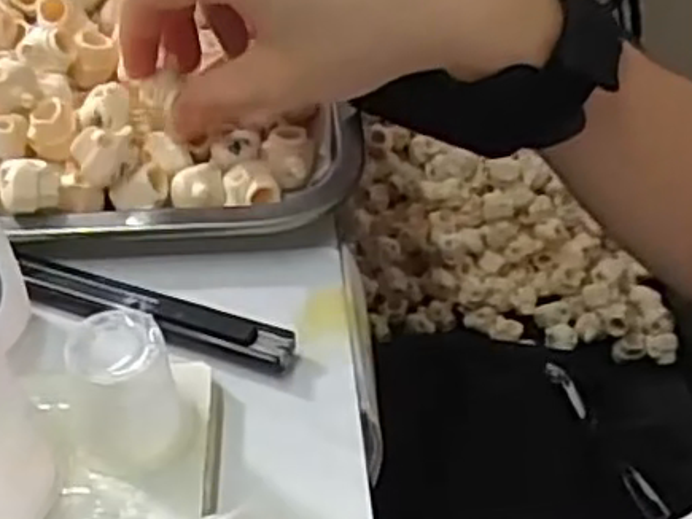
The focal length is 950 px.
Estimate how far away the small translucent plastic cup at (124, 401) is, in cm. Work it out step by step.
Opposite edges: (124, 309), (124, 473)
Physical size: about 4.7 cm
Size in pixels = 473 - 309 = 164 px
Depth = focal length * physical size / size in pixels = 950 * 4.7 / 164 = 27.2 cm
